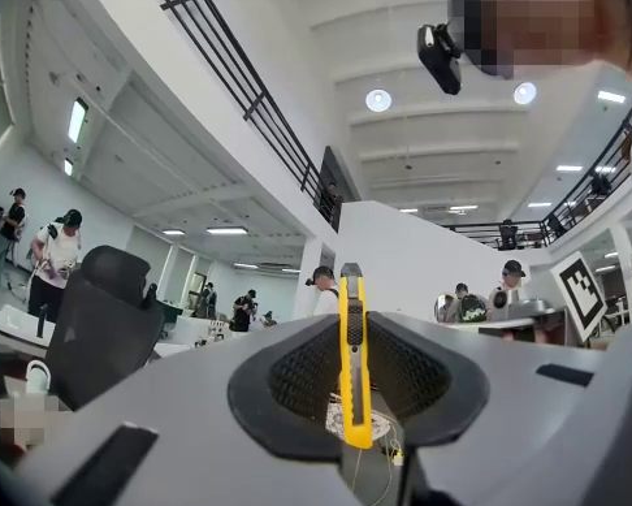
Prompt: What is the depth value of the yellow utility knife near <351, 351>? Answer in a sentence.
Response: Along the camera's viewing axis, the yellow utility knife near <351, 351> is 0.11m out.

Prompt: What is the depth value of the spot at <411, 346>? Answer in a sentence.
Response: Along the camera's viewing axis, the spot at <411, 346> is 0.07m out.

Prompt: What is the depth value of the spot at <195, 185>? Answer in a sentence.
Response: Along the camera's viewing axis, the spot at <195, 185> is 2.81m out.

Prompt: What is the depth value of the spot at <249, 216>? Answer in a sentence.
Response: Along the camera's viewing axis, the spot at <249, 216> is 3.63m out.

